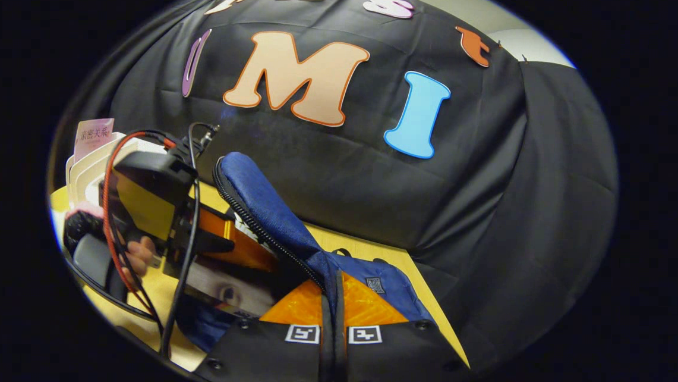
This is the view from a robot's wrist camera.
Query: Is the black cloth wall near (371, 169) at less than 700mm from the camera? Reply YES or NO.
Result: YES
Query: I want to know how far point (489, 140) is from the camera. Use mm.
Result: It's roughly 530mm from the lens.
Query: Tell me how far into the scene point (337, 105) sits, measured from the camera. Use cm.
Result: I'd estimate 48.0cm.
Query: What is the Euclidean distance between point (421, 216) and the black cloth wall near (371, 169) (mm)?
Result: Straight line: 257mm.
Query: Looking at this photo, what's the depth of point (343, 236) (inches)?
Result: Roughly 23.6in from the viewpoint.
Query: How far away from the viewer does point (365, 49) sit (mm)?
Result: Close to 414mm.
